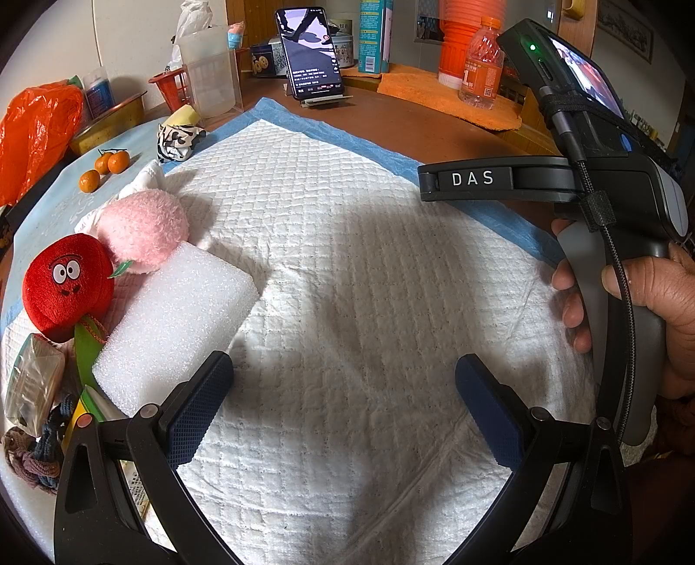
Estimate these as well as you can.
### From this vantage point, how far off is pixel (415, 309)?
About 5 in from the camera.

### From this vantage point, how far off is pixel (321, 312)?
About 5 in from the camera.

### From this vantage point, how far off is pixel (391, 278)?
About 6 in from the camera.

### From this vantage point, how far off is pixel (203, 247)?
About 6 in from the camera.

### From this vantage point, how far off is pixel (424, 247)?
About 6 in from the camera.

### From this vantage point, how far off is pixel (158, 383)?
About 3 in from the camera.

